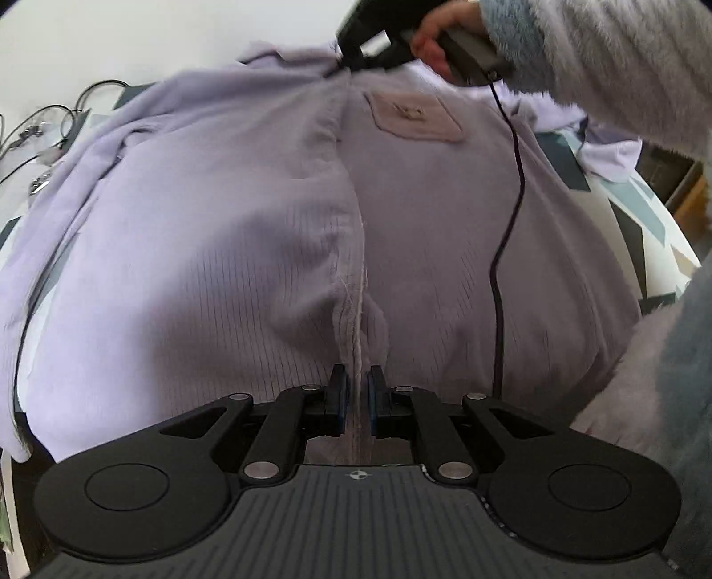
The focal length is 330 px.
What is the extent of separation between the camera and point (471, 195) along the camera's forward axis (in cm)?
26.7

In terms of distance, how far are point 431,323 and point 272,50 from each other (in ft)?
1.434

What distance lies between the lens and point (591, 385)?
0.191 m

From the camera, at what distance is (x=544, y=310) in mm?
214

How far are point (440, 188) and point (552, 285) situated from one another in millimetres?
123

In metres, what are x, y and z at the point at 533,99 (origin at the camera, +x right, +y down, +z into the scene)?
(0.252, -0.276, 0.364)

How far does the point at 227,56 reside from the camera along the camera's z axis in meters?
0.457

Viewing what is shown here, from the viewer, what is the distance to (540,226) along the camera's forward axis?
0.837ft

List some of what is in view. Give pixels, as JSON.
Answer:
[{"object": "lilac ribbed garment", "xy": [213, 249]}, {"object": "fuzzy grey sleeve", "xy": [623, 71]}, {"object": "thin black cable", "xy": [507, 232]}]

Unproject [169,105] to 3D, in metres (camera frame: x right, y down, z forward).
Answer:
(-0.230, -0.231, 0.310)

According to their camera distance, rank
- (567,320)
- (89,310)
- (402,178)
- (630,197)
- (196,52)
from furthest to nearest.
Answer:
(196,52) → (630,197) → (402,178) → (567,320) → (89,310)

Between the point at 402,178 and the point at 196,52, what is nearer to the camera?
the point at 402,178

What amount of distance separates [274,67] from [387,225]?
0.306 meters

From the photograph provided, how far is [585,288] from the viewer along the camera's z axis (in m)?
0.224

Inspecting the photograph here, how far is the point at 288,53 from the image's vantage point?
0.355 metres

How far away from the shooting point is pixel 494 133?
0.329 m

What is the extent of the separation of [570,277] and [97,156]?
48.9 cm

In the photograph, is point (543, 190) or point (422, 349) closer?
point (422, 349)
